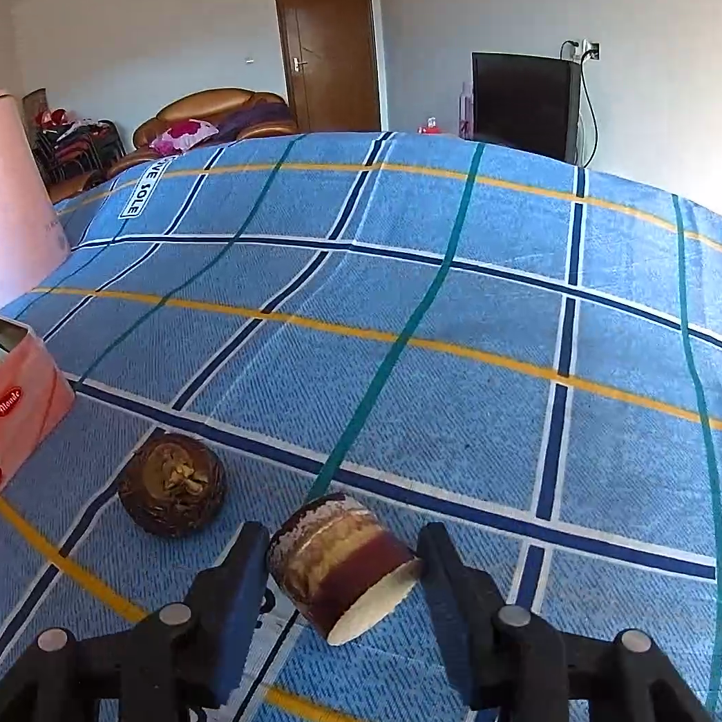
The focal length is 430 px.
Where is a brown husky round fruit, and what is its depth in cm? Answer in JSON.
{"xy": [173, 483], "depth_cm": 12.9}
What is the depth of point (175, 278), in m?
0.27
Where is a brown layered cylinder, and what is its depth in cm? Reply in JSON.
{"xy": [343, 562], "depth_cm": 9.8}
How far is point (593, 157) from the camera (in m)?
1.08
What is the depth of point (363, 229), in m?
0.26
